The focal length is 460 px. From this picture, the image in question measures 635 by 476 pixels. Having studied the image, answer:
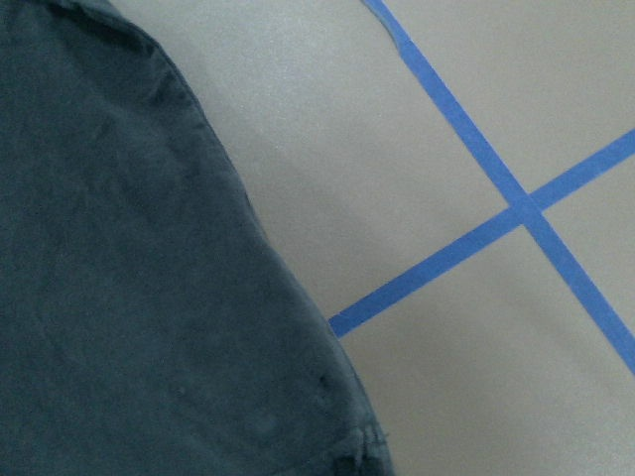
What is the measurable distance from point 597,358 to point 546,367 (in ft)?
0.074

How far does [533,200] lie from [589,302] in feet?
0.171

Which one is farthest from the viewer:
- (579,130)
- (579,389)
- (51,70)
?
(51,70)

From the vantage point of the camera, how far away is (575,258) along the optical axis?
21.0 cm

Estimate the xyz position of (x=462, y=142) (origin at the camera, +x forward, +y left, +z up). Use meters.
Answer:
(0.226, -0.071, 0.047)

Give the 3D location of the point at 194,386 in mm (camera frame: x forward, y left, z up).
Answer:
(205, 55, -67)

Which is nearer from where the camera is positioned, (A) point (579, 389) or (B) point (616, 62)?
(A) point (579, 389)

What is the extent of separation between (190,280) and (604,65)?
0.751 ft

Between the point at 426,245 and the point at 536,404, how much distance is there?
0.084 metres

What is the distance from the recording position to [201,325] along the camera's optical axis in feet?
0.693

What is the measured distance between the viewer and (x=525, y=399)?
20.0cm

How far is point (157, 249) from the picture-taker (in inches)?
8.72

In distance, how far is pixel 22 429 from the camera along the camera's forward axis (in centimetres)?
20.6

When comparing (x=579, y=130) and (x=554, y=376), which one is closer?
(x=554, y=376)

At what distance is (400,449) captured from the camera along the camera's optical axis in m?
0.201

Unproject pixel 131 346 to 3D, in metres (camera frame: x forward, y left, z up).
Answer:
(0.212, 0.086, -0.051)

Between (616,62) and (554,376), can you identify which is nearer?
(554,376)

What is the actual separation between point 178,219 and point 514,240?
160mm

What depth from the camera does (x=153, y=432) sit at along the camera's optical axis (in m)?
0.202

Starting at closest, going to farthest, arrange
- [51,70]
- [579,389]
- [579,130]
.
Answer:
[579,389] → [579,130] → [51,70]

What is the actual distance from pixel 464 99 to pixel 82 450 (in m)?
0.244

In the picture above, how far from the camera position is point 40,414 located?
208mm

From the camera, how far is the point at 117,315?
0.708ft
